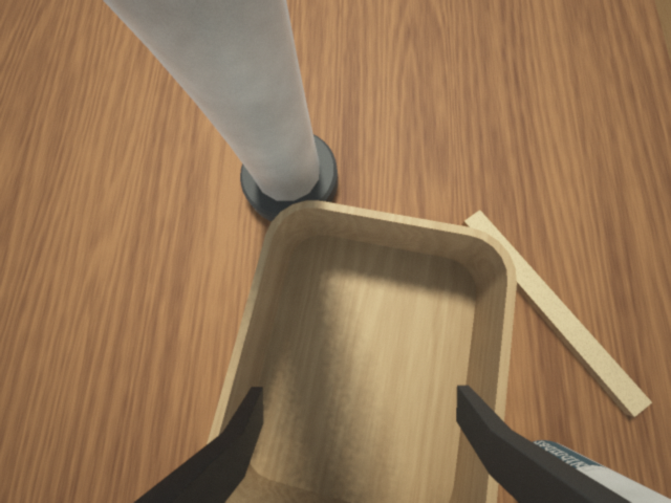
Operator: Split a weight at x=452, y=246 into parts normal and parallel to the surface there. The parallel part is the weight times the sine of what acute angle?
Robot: 90 deg.
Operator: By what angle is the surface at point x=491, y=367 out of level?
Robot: 90 deg.
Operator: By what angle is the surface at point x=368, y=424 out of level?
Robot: 0 deg.
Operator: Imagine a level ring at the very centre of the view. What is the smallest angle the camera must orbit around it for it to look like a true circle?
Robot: 16 deg.
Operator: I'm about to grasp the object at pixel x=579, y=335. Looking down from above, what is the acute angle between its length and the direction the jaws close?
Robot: 56 deg.
